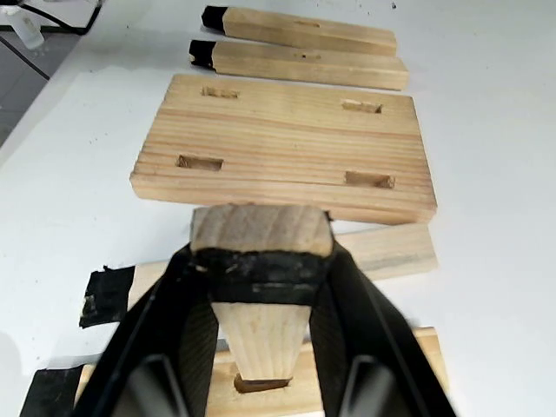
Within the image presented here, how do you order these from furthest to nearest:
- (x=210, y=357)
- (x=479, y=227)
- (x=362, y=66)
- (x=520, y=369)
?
(x=362, y=66)
(x=479, y=227)
(x=520, y=369)
(x=210, y=357)

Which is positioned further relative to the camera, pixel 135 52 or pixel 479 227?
pixel 135 52

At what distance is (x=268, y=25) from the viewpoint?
32.4 centimetres

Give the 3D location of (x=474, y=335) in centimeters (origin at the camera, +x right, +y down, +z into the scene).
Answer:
(14.3, 7.8, 18.4)

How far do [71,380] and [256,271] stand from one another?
0.166 m

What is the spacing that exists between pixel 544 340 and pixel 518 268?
5.3 centimetres

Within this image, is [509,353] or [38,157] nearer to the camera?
[509,353]

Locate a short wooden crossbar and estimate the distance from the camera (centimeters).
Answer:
(261, 330), 8.8 centimeters

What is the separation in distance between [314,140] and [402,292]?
14.3 centimetres

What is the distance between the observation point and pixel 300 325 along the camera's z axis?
0.281ft

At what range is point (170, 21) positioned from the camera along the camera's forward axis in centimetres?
35.4

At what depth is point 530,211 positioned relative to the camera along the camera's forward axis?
9.12 inches

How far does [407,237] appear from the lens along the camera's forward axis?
214 mm

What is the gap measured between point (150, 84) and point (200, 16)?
150 mm

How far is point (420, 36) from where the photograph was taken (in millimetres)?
352

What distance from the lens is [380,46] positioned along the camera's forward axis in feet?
1.023

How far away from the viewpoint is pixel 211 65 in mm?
301

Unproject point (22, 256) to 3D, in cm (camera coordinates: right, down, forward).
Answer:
(-18.9, 2.5, 19.9)
